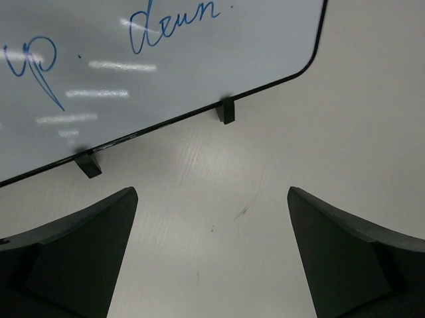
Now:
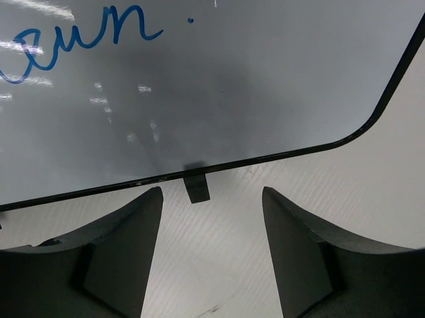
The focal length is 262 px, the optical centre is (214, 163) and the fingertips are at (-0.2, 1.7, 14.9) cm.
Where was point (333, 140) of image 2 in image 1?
[294, 72]
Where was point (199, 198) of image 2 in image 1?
[228, 120]
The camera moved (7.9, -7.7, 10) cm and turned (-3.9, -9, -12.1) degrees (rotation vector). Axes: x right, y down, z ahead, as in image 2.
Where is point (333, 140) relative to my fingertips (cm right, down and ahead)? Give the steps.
In image 1: (294, 72)
Lens distortion: small
With the camera's turn undone = (294, 72) rotated by (3.9, 9, 12.1) degrees = (366, 70)
Shift in y = 70 - 140 = -70 px
Pixels from centre = 70 - 163 = -93 px
Depth = (focal length * move down - pixels from centre * move ahead) / shift = (262 * (-7.7) - (-93) * 10) / (-70) = (-2017.4 - (-930)) / (-70) = -1087.4 / (-70) = 15.5 cm
Right of the camera = (x - centre x) * depth / focal length = (333 - 214) * 15.5 / 262 = 7.0 cm
Down from the camera = (y - centre y) * depth / focal length = (140 - 163) * 15.5 / 262 = -1.4 cm
Offset = (right, down, depth) - fingertips = (7.0, -1.4, 15.5) - (-0.2, 1.7, 14.9) = (7.2, -3.1, 0.6) cm
If I closed now, would that point be between the fingertips? no
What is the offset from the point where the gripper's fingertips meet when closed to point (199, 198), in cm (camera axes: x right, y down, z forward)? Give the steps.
In image 1: (228, 120)
Lens distortion: small
With the camera's turn undone = (228, 120) rotated by (3.9, 9, 12.1) degrees = (281, 109)
Shift in y = 109 - 198 = -89 px
Pixels from centre = 109 - 163 = -54 px
Depth = (focal length * move down - pixels from centre * move ahead) / shift = (262 * (-7.7) - (-54) * 10) / (-89) = (-2017.4 - (-540)) / (-89) = -1477.4 / (-89) = 16.6 cm
Right of the camera = (x - centre x) * depth / focal length = (199 - 214) * 16.6 / 262 = -1.0 cm
Down from the camera = (y - centre y) * depth / focal length = (198 - 163) * 16.6 / 262 = 2.2 cm
Offset = (right, down, depth) - fingertips = (-1.0, 2.2, 16.6) - (-0.2, 1.7, 14.9) = (-0.8, 0.5, 1.7) cm
If I closed now, would that point be between the fingertips? maybe
